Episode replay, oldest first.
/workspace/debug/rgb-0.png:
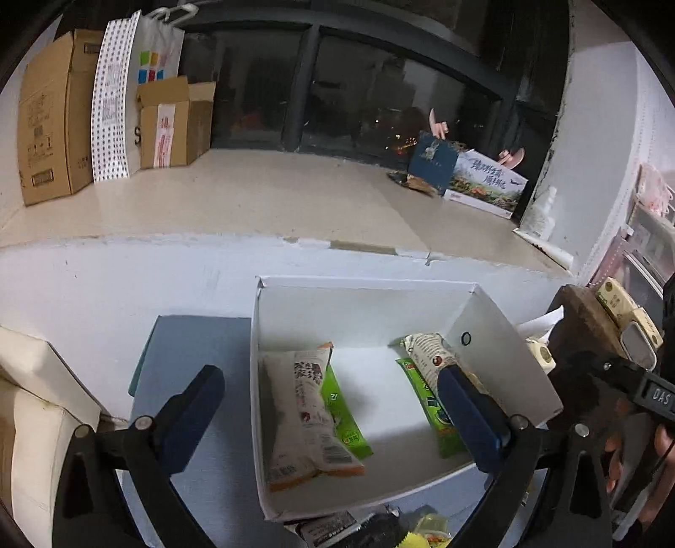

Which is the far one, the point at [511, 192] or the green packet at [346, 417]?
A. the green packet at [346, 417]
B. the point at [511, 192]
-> B
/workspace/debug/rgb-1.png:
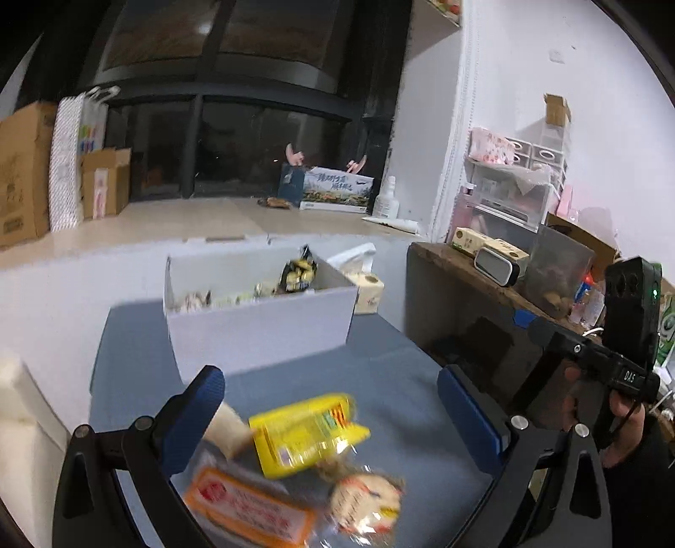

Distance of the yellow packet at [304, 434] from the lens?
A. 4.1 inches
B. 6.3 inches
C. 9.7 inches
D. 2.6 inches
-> C
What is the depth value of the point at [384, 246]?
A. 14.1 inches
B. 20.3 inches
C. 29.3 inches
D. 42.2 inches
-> C
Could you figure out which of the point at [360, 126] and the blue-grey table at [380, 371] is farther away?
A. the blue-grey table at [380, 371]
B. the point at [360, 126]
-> B
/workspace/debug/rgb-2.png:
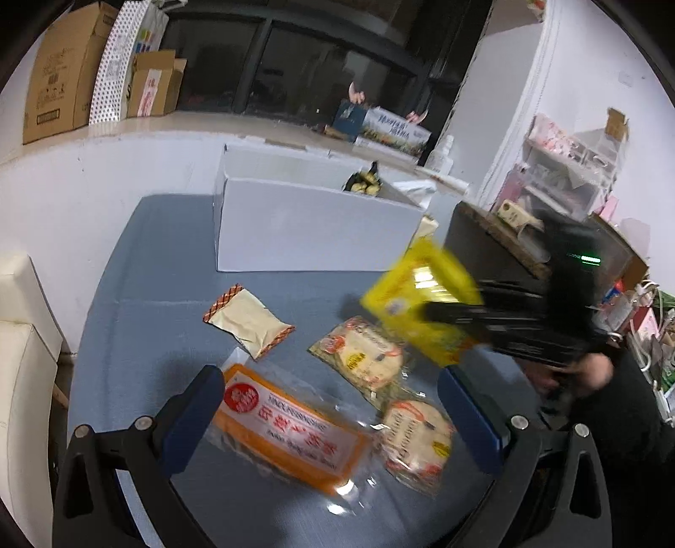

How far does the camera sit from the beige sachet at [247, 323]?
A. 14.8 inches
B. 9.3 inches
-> B
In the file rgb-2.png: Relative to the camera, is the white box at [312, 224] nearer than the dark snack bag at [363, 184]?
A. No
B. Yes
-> B
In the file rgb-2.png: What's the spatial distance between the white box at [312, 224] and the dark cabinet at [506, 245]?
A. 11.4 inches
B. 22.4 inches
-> B
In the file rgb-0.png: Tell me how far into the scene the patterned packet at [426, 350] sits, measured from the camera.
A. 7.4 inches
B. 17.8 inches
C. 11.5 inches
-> C
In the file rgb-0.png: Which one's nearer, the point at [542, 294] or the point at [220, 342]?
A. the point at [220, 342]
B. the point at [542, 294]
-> A
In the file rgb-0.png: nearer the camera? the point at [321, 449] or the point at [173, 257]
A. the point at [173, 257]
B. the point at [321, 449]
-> B
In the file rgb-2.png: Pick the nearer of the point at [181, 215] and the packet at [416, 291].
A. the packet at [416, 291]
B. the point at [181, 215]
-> A
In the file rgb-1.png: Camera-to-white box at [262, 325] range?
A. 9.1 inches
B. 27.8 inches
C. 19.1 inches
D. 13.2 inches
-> D
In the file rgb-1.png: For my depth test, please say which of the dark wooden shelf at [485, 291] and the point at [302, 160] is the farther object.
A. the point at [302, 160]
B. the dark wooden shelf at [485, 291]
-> A
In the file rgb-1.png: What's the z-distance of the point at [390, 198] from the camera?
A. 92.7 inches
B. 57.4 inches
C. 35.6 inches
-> C
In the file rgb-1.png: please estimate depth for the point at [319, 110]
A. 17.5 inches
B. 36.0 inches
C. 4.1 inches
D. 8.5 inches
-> B
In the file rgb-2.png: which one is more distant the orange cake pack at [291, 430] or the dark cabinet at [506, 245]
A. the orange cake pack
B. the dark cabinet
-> B
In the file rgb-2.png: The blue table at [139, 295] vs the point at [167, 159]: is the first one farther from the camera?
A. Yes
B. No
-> B
